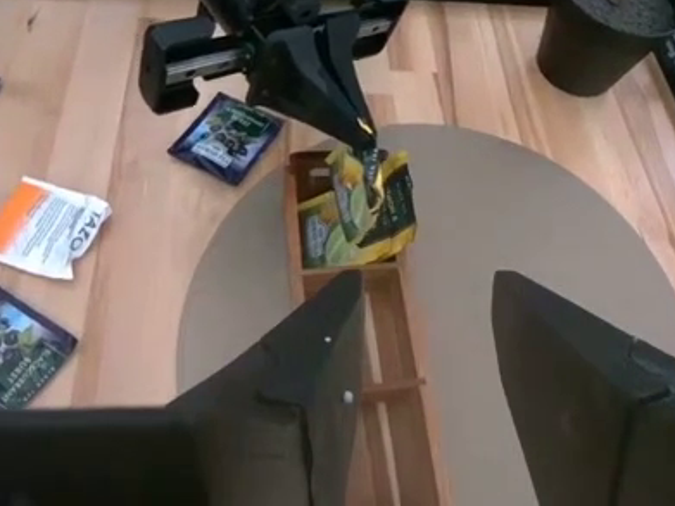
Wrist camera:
Input: How far must the fingertips go to be at the wooden tray @ column 396, row 477 (centimetres)?
Output: 28 centimetres.
